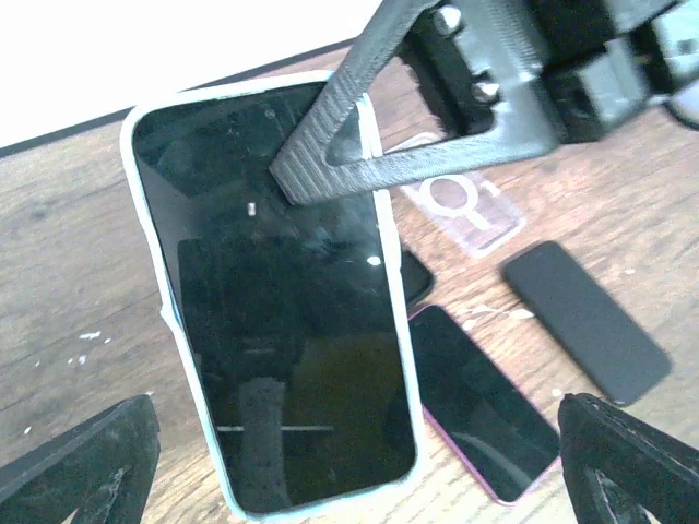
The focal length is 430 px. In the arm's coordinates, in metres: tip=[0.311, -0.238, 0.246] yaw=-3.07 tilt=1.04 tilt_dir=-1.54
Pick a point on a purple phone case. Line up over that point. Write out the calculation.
Purple phone case: pixel (440, 430)
Going straight down, the gripper lands at: (342, 472)
Error right in the picture ≈ 0.079 m
Error up in the picture ≈ 0.052 m
Picture right, in the arm's axes = (cos(yaw), sin(yaw)) = (cos(-3.07), sin(-3.07)) = (-0.997, -0.072)
Picture up, in the arm's axes = (-sin(yaw), cos(yaw)) = (0.072, -0.997)
Move = error right * picture right + error up * picture up = 0.079 * (-0.997, -0.072) + 0.052 * (0.072, -0.997) = (-0.075, -0.058) m
Target = tip + move = (0.311, -0.238) + (-0.075, -0.058) = (0.236, -0.296) m
Distance to move = sqrt((-0.075)^2 + (-0.058)^2) = 0.095 m
Already lined up (within 0.02 m)? 0.095 >= 0.02, so no
